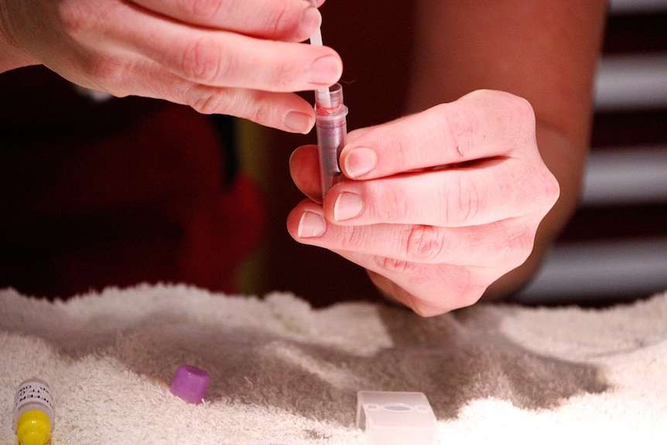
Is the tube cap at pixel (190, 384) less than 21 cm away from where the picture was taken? No.
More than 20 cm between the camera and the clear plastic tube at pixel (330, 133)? Yes.
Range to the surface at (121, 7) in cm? Roughly 29.3 cm.
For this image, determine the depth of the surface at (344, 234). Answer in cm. Roughly 33.6 cm.
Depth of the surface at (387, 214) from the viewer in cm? Roughly 32.3 cm.
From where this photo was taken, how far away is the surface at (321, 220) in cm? Roughly 33.4 cm.
